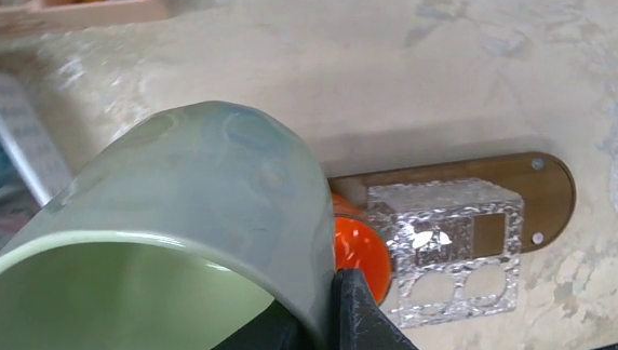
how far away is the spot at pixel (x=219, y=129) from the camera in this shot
It's 14.3 centimetres away.
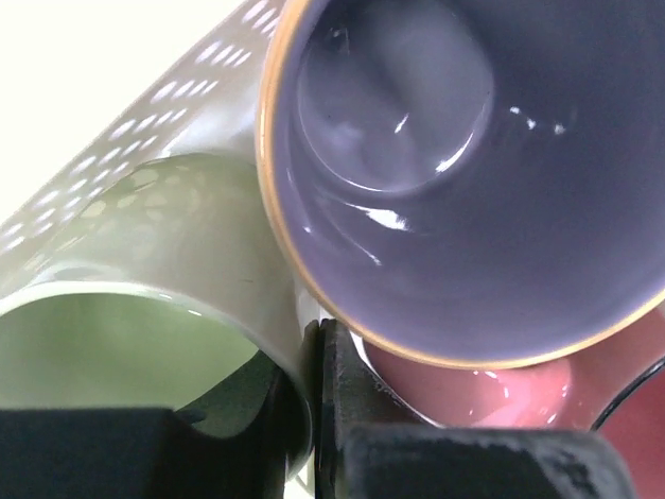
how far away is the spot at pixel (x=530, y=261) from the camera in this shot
It's 11.1 centimetres away.
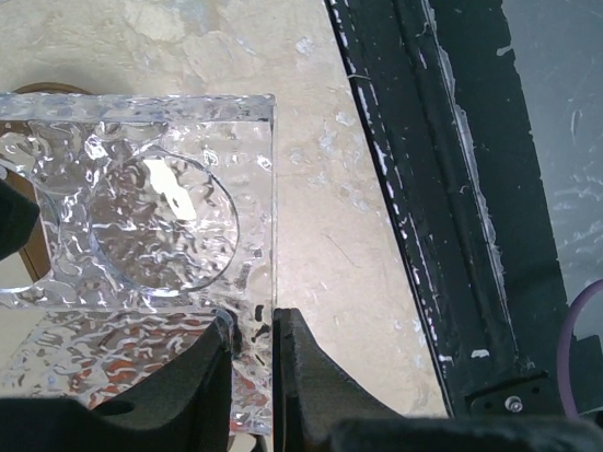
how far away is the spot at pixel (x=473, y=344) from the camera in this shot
It's 38.0 centimetres away.
